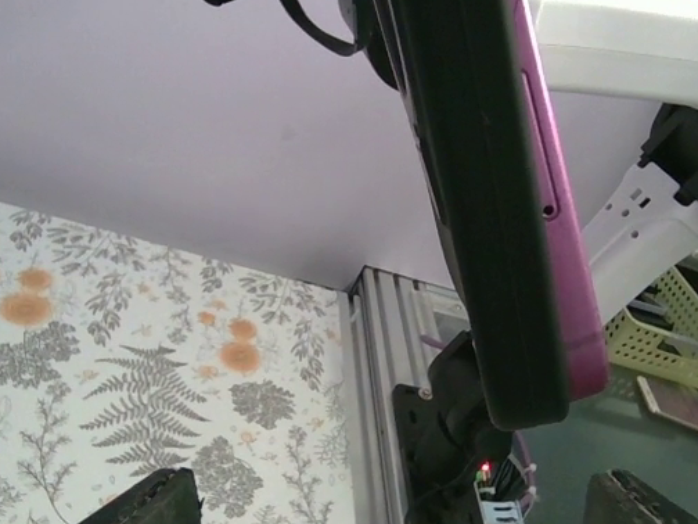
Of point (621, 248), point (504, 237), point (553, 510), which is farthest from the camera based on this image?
point (553, 510)

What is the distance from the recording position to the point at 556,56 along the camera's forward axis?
29.9cm

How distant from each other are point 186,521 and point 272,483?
434mm

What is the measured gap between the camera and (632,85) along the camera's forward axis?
31.8 centimetres

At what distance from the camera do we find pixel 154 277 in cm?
64.6

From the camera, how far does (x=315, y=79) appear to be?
0.66 metres

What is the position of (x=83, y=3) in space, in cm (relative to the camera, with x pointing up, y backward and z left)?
(25.0, -60.5, 25.7)

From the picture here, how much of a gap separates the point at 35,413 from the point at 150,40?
378mm

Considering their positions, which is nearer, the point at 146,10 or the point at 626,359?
the point at 146,10

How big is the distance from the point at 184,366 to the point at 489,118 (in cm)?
53.4

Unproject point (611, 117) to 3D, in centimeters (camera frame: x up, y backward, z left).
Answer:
(17.4, -71.1, -31.7)

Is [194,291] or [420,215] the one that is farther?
[420,215]

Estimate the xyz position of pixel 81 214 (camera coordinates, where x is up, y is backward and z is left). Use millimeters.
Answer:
(56, -733, 318)

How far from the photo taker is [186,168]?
0.71 meters

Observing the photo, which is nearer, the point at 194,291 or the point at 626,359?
the point at 194,291

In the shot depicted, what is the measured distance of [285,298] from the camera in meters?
0.70

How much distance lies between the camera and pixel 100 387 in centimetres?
51.3

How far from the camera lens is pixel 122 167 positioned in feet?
2.31

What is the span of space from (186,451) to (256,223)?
0.34 metres

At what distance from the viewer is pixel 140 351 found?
56.0cm

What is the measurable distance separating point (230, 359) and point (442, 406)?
217 mm

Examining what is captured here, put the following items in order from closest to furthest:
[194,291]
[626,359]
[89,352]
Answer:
[89,352] → [194,291] → [626,359]
